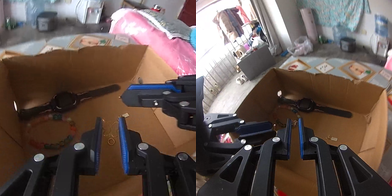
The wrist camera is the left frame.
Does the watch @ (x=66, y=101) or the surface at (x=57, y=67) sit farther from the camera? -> the watch @ (x=66, y=101)
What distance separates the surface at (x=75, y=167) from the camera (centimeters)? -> approximately 6.7 centimeters
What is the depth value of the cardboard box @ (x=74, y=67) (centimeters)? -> approximately 23.3 centimeters
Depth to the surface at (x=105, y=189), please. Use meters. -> approximately 0.174 meters
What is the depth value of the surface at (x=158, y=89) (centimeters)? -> approximately 11.5 centimeters
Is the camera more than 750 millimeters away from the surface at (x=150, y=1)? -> yes
